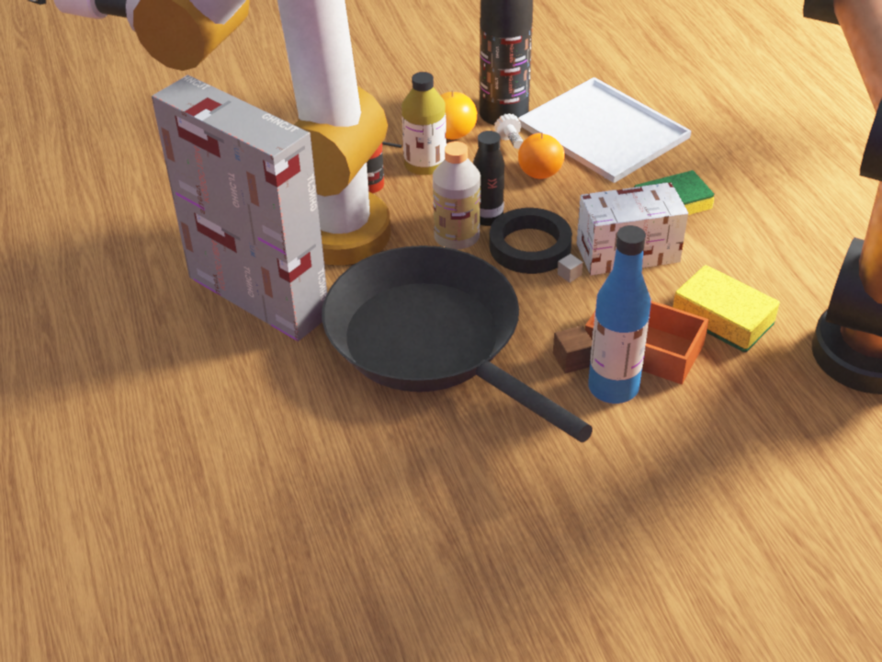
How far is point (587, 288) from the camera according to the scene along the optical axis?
1.580m

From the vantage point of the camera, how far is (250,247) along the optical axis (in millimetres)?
1463

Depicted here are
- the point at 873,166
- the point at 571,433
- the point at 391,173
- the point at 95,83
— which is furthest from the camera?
the point at 95,83

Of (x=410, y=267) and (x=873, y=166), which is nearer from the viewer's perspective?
(x=873, y=166)

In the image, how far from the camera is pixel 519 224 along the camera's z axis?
166.1 centimetres

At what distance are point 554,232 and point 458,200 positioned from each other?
148 millimetres

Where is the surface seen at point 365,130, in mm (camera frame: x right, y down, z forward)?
(-94, -250, 1528)

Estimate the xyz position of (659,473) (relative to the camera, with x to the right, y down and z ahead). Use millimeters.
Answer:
(242, 157, 1359)

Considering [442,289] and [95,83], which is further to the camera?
[95,83]

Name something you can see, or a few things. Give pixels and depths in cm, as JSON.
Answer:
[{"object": "tray", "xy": [605, 129], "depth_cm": 183.0}, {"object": "bottle", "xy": [621, 323], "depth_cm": 134.5}]

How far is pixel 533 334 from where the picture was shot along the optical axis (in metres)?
1.521

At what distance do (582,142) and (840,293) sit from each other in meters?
0.538

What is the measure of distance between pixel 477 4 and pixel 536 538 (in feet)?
3.699

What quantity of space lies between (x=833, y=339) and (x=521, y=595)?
20.01 inches

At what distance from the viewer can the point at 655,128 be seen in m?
1.830

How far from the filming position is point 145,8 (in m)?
1.468

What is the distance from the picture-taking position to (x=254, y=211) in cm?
141.1

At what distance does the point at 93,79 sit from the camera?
77.02 inches
